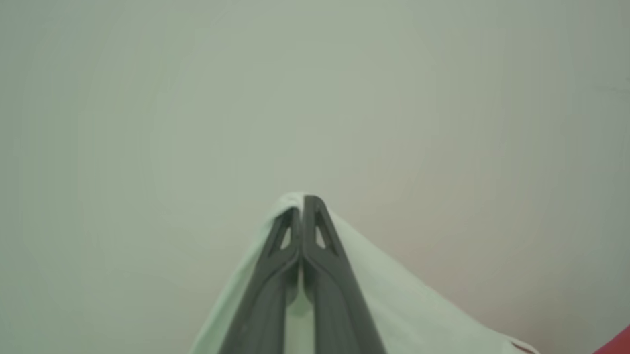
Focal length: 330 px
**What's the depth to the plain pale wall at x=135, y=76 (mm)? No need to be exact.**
277 mm

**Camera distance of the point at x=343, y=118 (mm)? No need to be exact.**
340 mm

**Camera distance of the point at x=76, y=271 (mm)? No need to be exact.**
230 mm

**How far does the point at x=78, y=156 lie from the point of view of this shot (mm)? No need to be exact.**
262 mm

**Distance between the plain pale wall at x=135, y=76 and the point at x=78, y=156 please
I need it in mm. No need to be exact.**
85 mm

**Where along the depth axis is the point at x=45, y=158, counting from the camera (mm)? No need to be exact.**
252 mm

